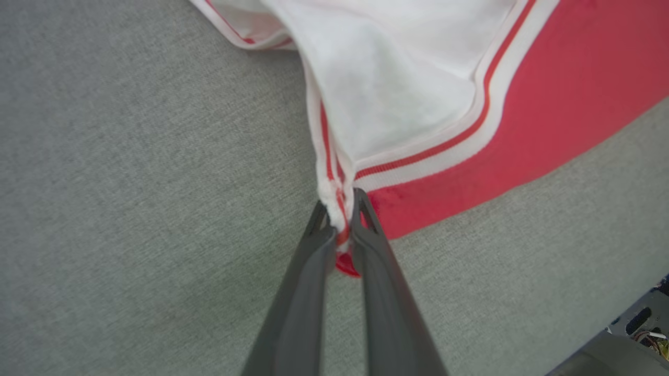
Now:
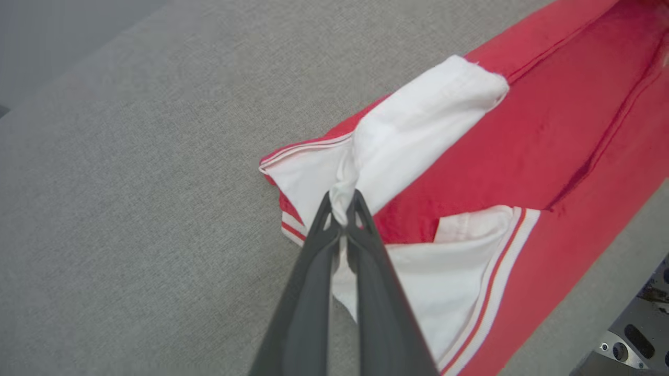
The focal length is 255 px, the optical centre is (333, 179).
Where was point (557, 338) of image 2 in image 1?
[603, 303]
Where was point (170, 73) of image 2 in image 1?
out of view
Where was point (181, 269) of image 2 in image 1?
[107, 156]
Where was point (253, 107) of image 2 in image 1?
out of view
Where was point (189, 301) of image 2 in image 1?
[120, 206]
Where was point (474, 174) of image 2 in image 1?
[562, 83]
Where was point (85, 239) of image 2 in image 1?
out of view
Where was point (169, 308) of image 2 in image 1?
[88, 214]
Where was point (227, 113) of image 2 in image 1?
out of view
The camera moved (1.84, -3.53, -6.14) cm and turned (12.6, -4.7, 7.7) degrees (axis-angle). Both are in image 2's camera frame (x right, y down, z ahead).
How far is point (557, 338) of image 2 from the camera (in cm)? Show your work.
Same point in image 1: (603, 303)
Lens distortion: too large to triangulate
Depth ≈ 16.8 cm
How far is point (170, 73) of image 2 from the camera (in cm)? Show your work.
Same point in image 1: out of view, so can't triangulate
Depth ≈ 20.9 cm
